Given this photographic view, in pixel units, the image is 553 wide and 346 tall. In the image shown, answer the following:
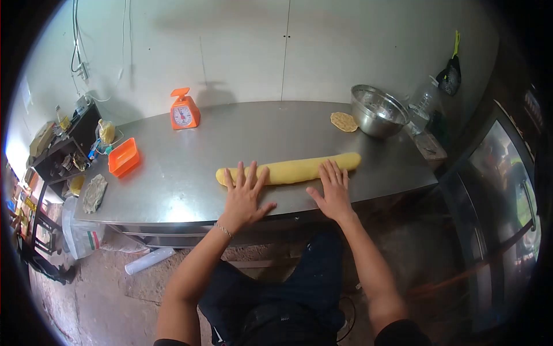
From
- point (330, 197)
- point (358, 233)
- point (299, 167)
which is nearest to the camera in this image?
point (358, 233)

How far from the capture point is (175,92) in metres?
0.581

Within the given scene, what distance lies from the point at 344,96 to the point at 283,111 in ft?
1.073

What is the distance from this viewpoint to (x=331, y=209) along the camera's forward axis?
479 millimetres

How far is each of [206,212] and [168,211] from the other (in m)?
0.130

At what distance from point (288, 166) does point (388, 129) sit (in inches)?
20.14

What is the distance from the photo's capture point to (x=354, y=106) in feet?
2.268

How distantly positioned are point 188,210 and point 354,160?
563 mm

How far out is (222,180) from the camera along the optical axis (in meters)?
0.507

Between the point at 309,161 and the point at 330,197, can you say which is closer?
the point at 330,197

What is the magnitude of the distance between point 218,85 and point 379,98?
0.813 metres

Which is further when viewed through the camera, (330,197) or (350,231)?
(330,197)

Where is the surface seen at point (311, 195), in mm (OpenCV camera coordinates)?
(98, 61, 498)

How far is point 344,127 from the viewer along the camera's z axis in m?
0.761

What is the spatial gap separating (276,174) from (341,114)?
20.96 inches

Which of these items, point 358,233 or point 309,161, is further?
point 309,161

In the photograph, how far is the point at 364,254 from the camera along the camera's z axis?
1.297 feet

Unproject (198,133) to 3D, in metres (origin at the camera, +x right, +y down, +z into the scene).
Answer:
(-0.331, -0.170, 0.681)

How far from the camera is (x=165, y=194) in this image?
1.611 feet

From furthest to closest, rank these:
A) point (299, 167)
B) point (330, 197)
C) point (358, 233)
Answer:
point (299, 167), point (330, 197), point (358, 233)

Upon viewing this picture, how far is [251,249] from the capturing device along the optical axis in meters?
1.119

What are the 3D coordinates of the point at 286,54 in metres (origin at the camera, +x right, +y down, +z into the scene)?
(0.042, -0.526, 0.653)

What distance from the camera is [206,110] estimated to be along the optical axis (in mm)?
725
